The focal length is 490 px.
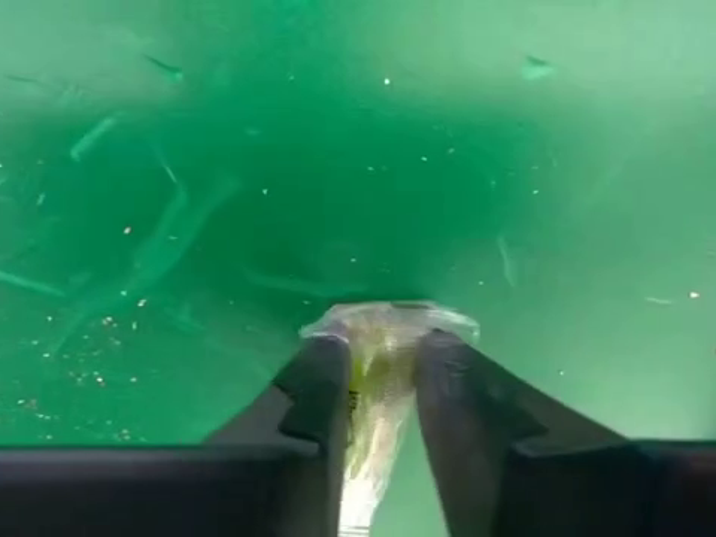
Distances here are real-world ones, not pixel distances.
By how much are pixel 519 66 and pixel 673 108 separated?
0.03 meters

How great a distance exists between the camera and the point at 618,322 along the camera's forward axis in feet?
0.39

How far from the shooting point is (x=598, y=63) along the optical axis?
0.09m

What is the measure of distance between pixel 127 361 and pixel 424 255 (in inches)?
2.64

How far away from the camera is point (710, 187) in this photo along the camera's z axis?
4.06 inches

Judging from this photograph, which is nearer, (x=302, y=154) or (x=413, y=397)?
(x=302, y=154)

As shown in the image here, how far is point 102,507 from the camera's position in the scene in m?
0.04

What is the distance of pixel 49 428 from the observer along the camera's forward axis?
0.11 metres

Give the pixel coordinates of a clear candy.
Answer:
(385, 336)

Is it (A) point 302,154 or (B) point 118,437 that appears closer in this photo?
(A) point 302,154

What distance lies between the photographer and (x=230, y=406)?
4.44 inches

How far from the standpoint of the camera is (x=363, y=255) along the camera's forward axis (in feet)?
0.33

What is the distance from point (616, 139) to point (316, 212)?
0.06m

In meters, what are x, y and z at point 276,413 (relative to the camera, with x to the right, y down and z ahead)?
(-0.011, 0.020, 0.065)

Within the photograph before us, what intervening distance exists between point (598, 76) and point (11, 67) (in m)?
0.10

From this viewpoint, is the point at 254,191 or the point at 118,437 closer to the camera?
the point at 254,191

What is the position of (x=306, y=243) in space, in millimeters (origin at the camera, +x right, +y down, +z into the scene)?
(-10, -5, 96)

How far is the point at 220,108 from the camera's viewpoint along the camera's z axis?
81 millimetres
